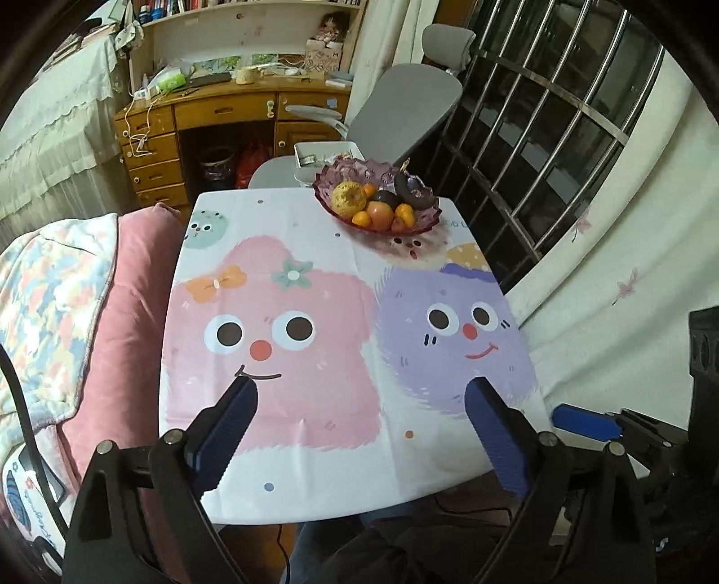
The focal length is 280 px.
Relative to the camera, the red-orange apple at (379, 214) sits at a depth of 51.7 centimeters.
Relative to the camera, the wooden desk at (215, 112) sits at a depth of 90.6 centimeters.
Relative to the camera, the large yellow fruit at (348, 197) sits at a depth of 48.8 centimeters.
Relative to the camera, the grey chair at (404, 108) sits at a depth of 69.2 centimeters.
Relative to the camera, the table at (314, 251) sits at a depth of 51.8 centimeters.
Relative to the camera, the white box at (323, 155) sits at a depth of 100.3 centimeters.
